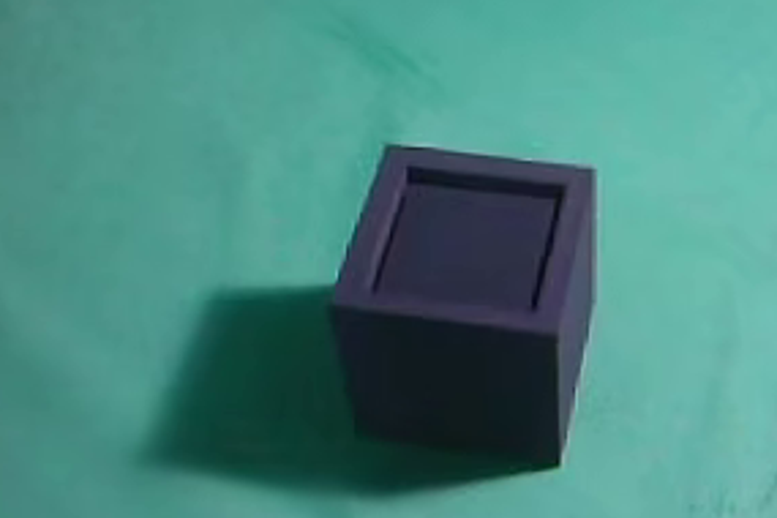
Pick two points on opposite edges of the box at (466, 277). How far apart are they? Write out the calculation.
True size ≈ 11.1 cm
Edge pixels: (438, 445), (487, 158)
Size in the image = √((487 − 438)² + (445 − 158)²) = 291 px
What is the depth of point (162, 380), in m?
0.543
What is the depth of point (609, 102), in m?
0.648
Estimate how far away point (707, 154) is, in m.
0.624
